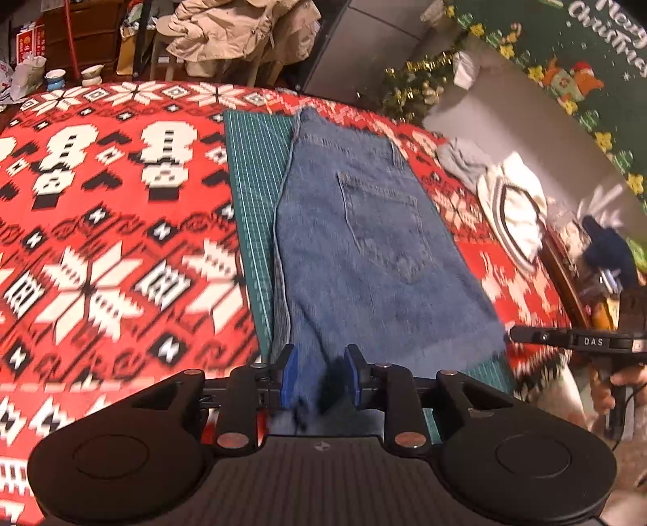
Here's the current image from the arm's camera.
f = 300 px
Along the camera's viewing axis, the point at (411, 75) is 1.195m out.
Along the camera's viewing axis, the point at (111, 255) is 0.192m out.
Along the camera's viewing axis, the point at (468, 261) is 0.374m out.
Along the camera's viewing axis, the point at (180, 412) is 0.067m out.
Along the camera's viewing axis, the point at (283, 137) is 0.351m out.
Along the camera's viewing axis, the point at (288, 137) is 0.355m out.
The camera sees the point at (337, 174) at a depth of 0.304m.
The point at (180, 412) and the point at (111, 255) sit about 0.187m from each other.
